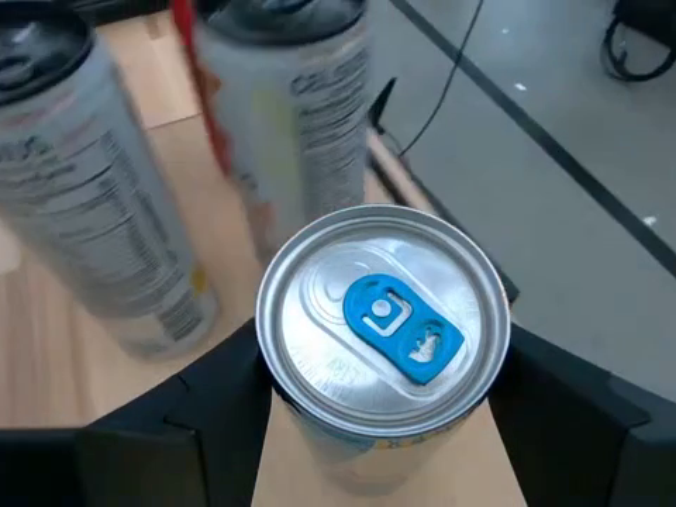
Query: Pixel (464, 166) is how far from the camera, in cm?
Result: 156.9 centimeters
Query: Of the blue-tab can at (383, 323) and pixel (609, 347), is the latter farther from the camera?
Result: yes
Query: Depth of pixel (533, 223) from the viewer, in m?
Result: 1.425 meters
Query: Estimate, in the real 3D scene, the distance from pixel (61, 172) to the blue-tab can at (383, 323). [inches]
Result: 4.1 inches
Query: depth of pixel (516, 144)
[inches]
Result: 64.0 inches
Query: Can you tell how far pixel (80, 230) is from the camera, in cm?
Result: 14.9 centimeters
